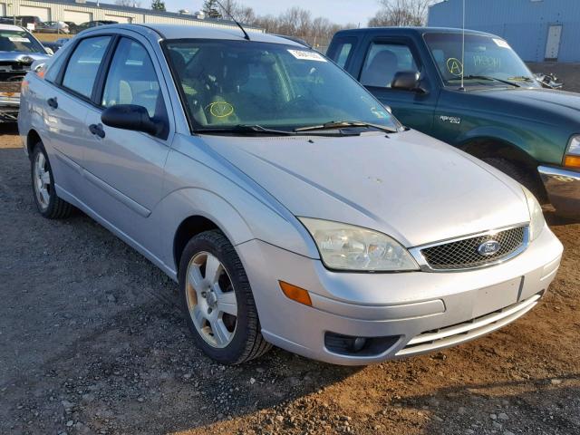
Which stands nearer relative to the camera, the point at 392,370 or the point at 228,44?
the point at 392,370

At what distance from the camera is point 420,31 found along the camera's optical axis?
18.6 ft

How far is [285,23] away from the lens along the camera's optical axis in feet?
245

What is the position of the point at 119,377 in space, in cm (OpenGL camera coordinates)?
(-85, -79, -289)

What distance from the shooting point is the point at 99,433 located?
248 centimetres

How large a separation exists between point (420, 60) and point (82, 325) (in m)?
3.88

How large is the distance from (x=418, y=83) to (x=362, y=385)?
3.36m

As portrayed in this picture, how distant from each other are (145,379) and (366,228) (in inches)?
52.8

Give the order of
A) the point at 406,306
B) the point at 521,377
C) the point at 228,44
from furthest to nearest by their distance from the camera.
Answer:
the point at 228,44, the point at 521,377, the point at 406,306

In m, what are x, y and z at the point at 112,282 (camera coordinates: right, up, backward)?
(-1.21, -0.44, -3.97)

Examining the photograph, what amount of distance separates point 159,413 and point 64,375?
0.58 metres

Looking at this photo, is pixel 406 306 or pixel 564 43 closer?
pixel 406 306

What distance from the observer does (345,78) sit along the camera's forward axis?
14.0ft

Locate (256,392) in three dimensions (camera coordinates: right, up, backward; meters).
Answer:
(-0.16, -0.85, -2.80)

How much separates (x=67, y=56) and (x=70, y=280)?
200 cm

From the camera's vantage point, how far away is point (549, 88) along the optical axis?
6.14 m

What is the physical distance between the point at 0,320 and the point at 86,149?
128 centimetres

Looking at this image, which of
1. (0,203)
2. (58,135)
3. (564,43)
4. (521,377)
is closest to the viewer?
(521,377)

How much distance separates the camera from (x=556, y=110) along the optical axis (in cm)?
456

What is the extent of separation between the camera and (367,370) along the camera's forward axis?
119 inches

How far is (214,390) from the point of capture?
281cm

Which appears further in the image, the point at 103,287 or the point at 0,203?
the point at 0,203

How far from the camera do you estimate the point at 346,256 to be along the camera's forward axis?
248 centimetres
